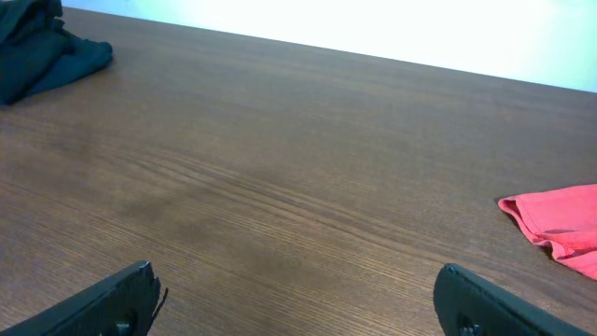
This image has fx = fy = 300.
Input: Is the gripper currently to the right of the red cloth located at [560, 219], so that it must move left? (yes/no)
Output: No
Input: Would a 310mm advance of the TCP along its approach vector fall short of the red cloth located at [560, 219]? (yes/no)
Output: No
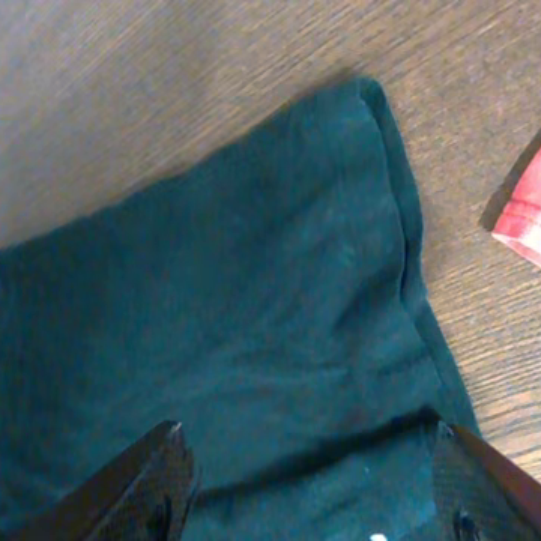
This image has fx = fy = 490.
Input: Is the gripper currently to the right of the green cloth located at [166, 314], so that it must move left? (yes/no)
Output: Yes
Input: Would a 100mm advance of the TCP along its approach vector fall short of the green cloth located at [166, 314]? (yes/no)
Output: Yes
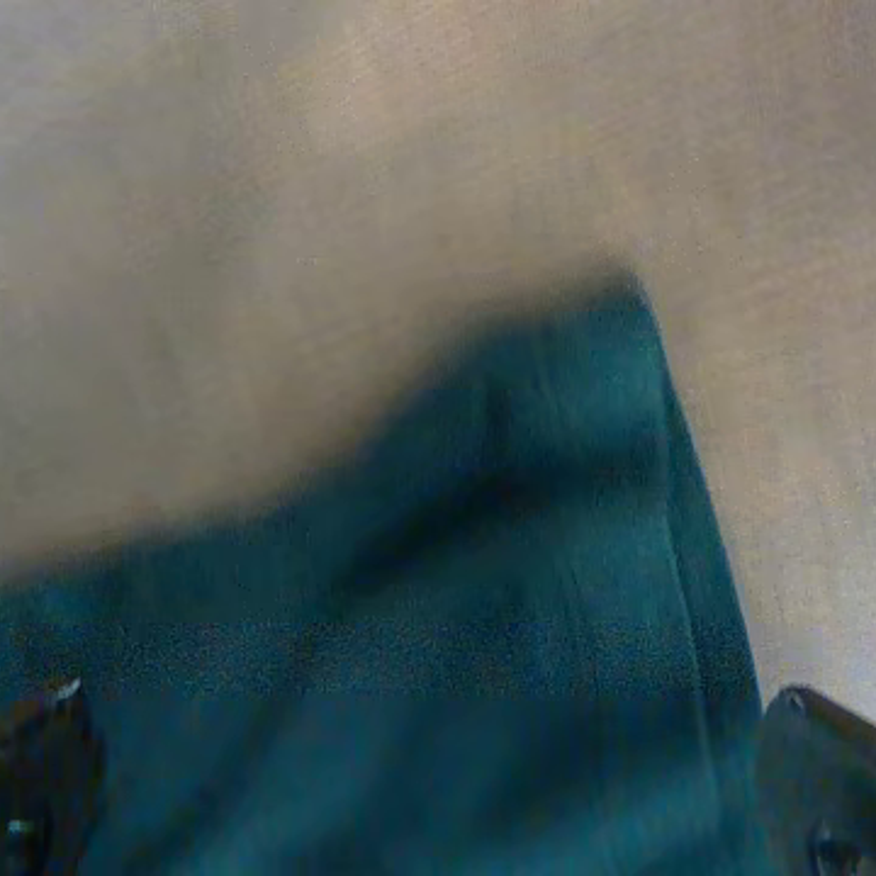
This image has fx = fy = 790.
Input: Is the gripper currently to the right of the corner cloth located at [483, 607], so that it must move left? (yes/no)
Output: No
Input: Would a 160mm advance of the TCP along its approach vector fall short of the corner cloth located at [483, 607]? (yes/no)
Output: No
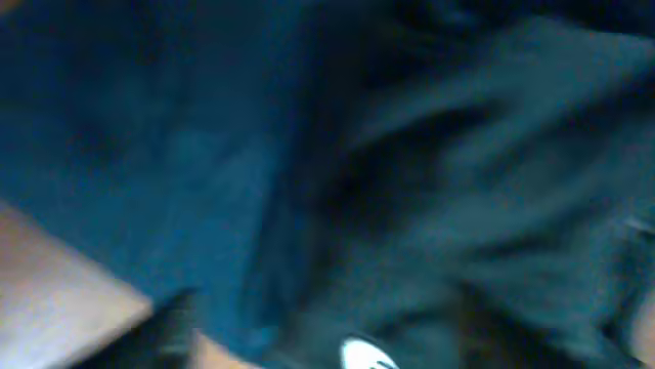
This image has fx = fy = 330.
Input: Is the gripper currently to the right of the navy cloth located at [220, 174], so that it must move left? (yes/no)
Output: Yes
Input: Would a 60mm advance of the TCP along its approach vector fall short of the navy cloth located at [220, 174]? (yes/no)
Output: No
